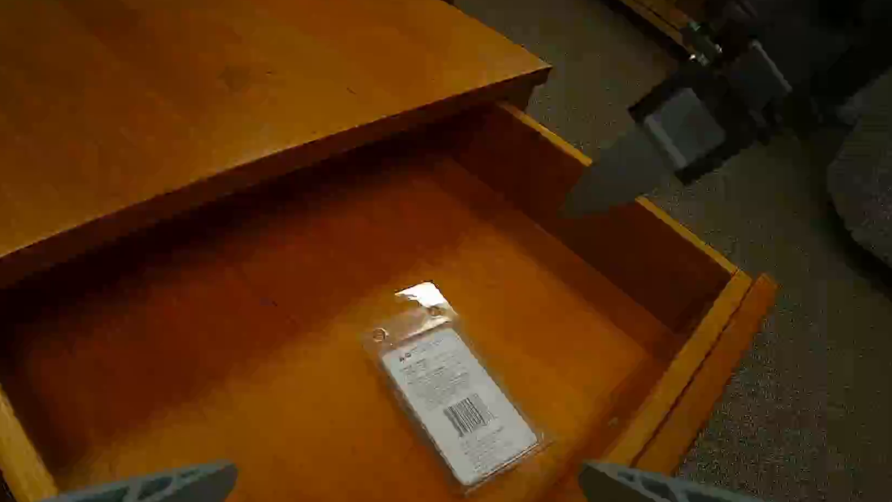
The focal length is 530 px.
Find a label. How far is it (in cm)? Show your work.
Location: (478, 430)
Edges: (418, 338), (502, 466)
Apparent size = √((502 − 418)² + (466 − 338)²) = 153 px
True size ≈ 9.8 cm
Distance = focal length × true size / apparent size = 530 × 9.8 / 153 = 33.9 cm
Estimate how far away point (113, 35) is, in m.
0.344
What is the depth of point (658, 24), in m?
2.399
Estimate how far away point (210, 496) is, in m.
0.100
